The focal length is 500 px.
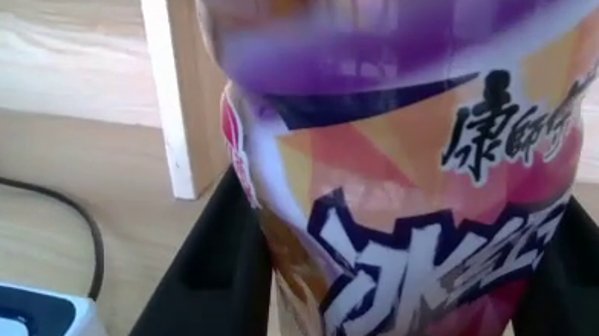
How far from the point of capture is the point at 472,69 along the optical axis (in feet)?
0.193

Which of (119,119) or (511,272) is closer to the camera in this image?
(511,272)

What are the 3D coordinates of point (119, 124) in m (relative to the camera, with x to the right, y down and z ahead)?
(-0.169, -0.041, 0.494)

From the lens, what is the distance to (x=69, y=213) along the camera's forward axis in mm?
366

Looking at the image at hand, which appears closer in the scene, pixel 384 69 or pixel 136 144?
pixel 384 69

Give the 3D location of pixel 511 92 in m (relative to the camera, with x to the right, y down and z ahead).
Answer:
(0.027, -0.010, 0.061)

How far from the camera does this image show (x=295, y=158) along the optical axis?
0.072m

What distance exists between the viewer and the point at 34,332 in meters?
0.187

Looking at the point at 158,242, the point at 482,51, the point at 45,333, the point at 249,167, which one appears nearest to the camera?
the point at 482,51

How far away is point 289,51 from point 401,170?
0.022m

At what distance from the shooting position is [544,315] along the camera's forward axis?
0.081m

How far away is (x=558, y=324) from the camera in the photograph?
0.075 meters

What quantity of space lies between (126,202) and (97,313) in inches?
7.50

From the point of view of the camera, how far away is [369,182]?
0.227ft

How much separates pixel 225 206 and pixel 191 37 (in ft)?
0.893

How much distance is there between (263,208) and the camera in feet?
0.277

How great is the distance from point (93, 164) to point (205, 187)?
0.106m

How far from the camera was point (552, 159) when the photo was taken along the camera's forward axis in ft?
0.230

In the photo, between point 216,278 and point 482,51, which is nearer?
point 482,51

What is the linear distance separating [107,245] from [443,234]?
0.304 meters

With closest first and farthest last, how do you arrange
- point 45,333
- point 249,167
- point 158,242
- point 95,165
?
point 249,167 → point 45,333 → point 158,242 → point 95,165

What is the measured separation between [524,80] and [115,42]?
1.476ft

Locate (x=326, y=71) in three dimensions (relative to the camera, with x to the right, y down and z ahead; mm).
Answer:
(3, -12, 62)
